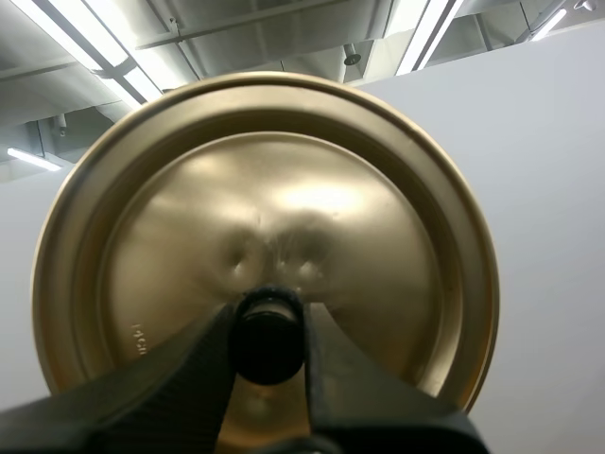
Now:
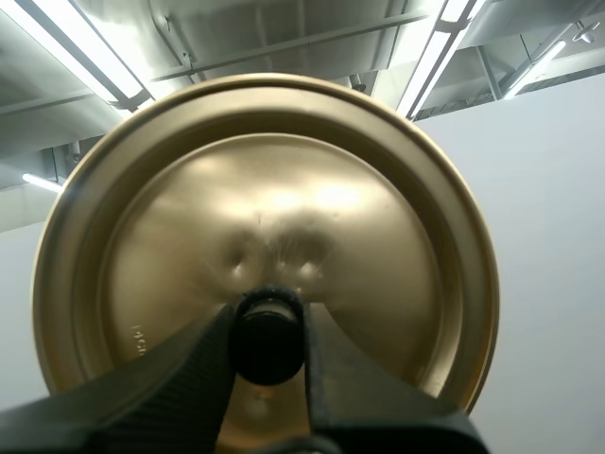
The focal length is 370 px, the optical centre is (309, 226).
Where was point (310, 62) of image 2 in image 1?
[303, 30]
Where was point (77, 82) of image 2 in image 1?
[59, 49]
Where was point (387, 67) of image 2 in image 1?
[382, 36]
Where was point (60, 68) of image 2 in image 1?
[39, 33]
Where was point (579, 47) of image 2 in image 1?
[579, 17]
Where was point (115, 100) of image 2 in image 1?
[100, 69]
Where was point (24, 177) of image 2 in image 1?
[9, 152]
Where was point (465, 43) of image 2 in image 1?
[463, 10]
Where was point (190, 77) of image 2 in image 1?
[178, 44]
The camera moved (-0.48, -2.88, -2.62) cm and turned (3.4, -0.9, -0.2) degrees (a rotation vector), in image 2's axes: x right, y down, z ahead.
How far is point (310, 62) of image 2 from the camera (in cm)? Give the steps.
In image 1: (303, 30)
Lens distortion: small
Corrected for the turn = (303, 30) rotated by (-3.4, 0.9, 0.2) degrees = (310, 57)
Parallax in y = 57 − 62 = -5 px, too small to triangulate
Depth by eye ≈ 278.0 cm
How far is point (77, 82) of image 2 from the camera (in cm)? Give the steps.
In image 1: (59, 49)
Lens distortion: small
Corrected for the turn = (59, 49) rotated by (-3.4, 0.9, 0.2) degrees = (74, 76)
Parallax in y = 76 − 82 = -6 px, too small to triangulate
Depth by eye ≈ 251.1 cm
